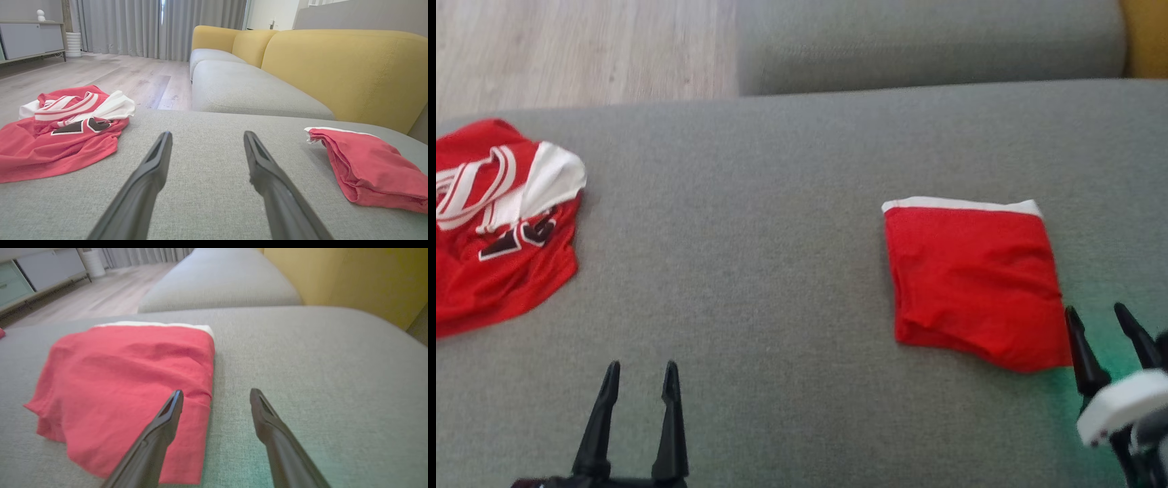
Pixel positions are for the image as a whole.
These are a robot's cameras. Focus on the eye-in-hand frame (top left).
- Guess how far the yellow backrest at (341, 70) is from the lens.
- Approximately 32.2 inches
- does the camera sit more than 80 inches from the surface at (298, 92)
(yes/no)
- No
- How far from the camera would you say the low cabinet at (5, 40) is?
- Approximately 58.3 inches
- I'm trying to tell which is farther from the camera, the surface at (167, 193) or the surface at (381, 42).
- The surface at (381, 42)
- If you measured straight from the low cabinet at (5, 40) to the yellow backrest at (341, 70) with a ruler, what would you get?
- Approximately 101.9 inches
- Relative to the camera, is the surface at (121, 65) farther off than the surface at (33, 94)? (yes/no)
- Yes
